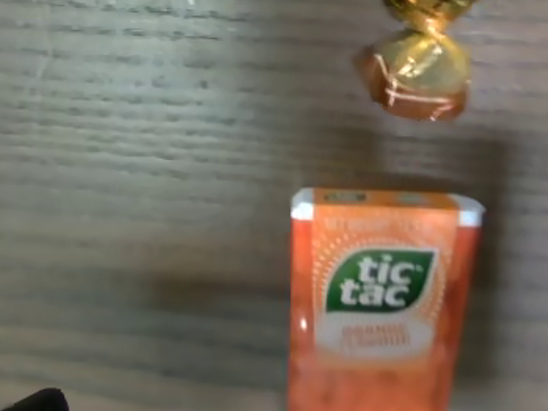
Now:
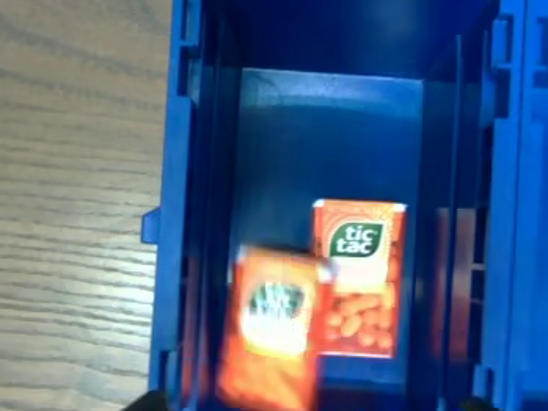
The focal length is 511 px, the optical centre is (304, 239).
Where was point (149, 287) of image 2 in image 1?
out of view
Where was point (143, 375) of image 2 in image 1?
out of view
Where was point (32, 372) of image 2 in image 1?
out of view
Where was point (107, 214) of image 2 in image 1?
out of view
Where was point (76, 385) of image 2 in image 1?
out of view
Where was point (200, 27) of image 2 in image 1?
out of view
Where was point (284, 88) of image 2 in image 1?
out of view
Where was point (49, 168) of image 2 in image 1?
out of view
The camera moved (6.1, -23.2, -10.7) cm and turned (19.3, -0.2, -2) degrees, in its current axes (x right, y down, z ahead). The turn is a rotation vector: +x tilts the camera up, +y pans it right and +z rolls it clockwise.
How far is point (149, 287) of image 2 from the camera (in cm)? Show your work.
Same point in image 1: out of view, so can't triangulate
Depth by eye ≈ 22.2 cm
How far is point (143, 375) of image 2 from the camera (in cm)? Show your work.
Same point in image 1: out of view, so can't triangulate
Depth by eye ≈ 22.1 cm
